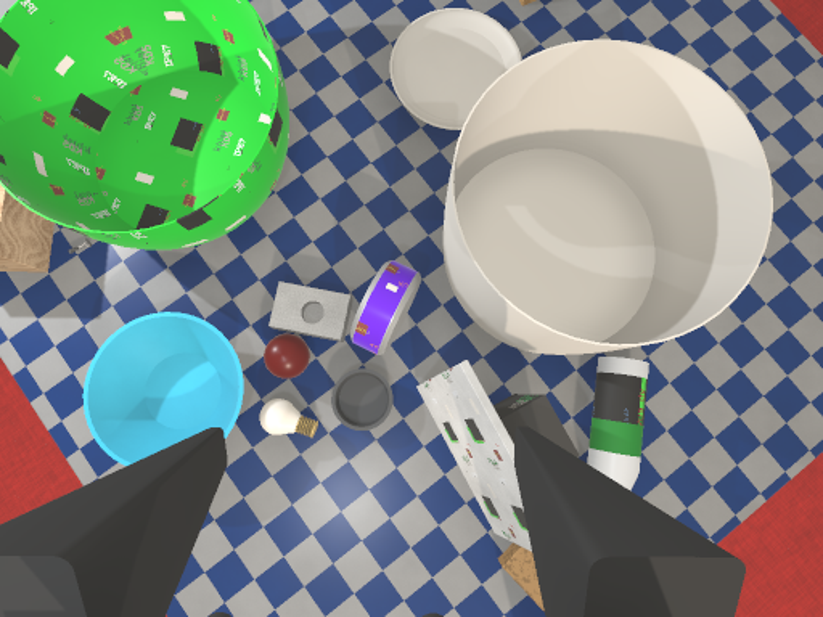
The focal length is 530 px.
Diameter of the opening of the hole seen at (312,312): 22 millimeters
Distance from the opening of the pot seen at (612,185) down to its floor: 163 millimeters
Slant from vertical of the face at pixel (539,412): 89 deg
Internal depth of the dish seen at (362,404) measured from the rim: 14 millimeters
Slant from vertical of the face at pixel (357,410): 90 deg
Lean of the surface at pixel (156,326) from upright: 34 deg
